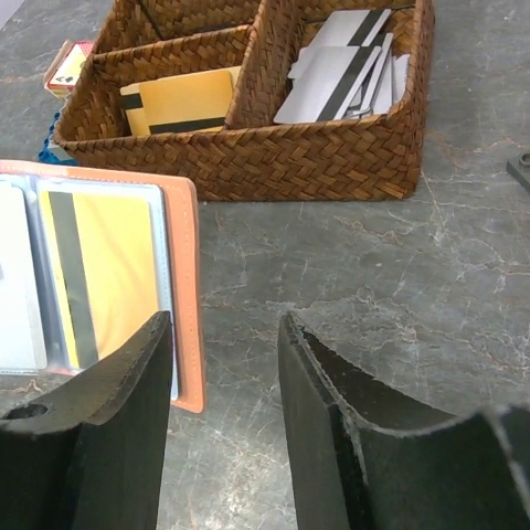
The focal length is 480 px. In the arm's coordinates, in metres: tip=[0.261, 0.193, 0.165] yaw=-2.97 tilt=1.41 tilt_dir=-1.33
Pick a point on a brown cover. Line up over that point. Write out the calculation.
Brown cover: pixel (176, 187)
Where the gripper would land: (325, 416)
Error right in the image ≈ -0.019 m
Error up in the image ≈ 0.055 m
Image right, in the arm's axes = (cos(yaw), sin(yaw)) = (cos(-2.97), sin(-2.97)) = (-0.985, -0.171)
Image up, in the arm's axes = (-sin(yaw), cos(yaw)) = (0.171, -0.985)
Move = error right × image right + error up × image up = -0.019 × (-0.985, -0.171) + 0.055 × (0.171, -0.985) = (0.028, -0.051) m
Goal = tip + move = (0.261, 0.193) + (0.028, -0.051) = (0.289, 0.142) m
Distance to move = √(0.028² + (-0.051)²) = 0.058 m
Lined up to begin with (within 0.02 m)? 0.058 ≥ 0.02, so no
